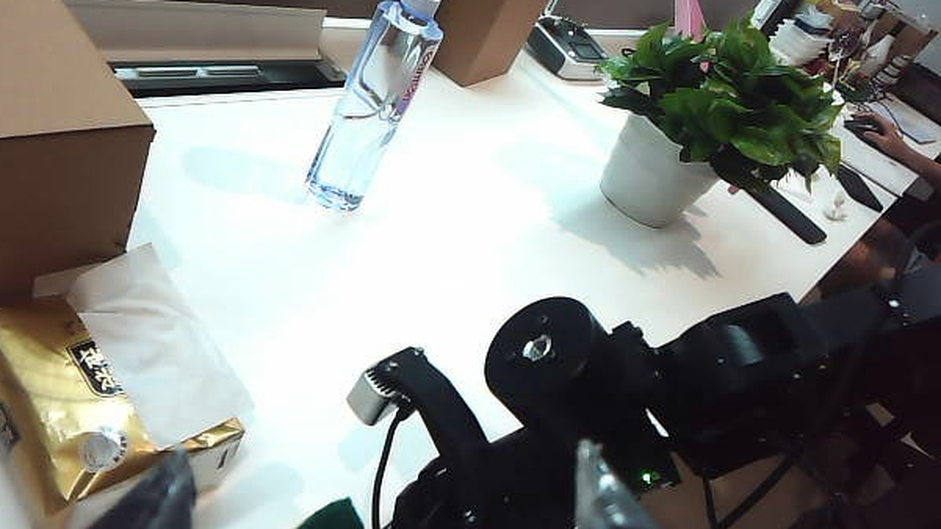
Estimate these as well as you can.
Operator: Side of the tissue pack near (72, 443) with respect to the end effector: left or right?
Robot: Left.
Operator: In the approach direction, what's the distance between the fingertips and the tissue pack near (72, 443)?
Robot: 19.0 cm.
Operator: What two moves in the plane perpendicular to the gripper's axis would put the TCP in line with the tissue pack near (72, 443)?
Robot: Left by 18.6 cm, down by 20.7 cm.
